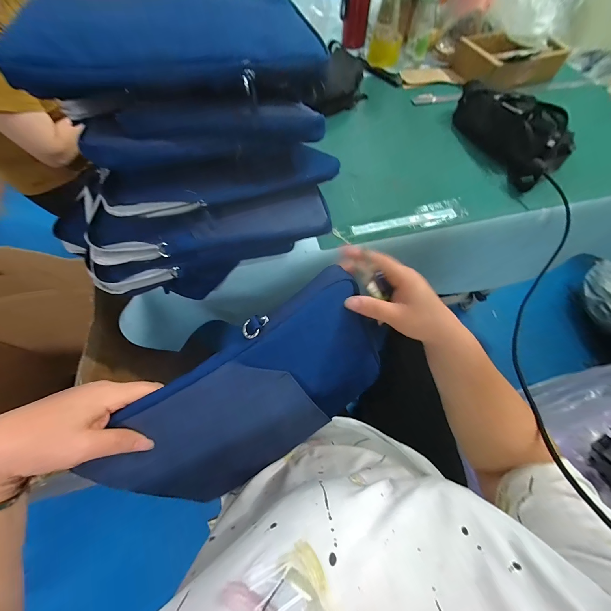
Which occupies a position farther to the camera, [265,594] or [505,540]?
[505,540]

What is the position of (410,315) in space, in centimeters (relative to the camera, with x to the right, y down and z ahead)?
(10.9, 1.1, 27.4)

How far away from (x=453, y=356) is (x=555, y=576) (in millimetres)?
176

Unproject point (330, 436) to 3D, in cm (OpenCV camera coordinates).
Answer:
(3.9, 20.7, 41.6)

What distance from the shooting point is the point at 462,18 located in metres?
0.73

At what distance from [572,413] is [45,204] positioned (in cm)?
157.4

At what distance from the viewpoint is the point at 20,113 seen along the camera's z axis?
598 mm

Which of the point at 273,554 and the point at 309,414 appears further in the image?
the point at 309,414

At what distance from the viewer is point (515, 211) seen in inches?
21.38

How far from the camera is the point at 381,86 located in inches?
28.83

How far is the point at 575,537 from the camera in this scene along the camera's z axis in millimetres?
225

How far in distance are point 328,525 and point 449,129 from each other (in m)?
0.82

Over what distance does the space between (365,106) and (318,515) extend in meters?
0.88

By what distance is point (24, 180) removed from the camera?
748 mm

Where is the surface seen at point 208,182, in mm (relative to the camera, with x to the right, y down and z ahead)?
(-127, -161, 346)

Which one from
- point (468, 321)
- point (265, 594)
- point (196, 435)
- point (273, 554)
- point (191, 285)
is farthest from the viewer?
point (468, 321)

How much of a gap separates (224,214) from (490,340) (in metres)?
1.41

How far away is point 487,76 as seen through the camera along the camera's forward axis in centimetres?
69.7

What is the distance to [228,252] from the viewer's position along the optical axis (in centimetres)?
40.2

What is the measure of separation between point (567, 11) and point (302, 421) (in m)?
2.56

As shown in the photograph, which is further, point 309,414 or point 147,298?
point 147,298

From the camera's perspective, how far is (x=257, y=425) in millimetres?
317

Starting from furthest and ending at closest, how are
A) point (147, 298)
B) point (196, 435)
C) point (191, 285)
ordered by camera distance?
point (147, 298), point (191, 285), point (196, 435)
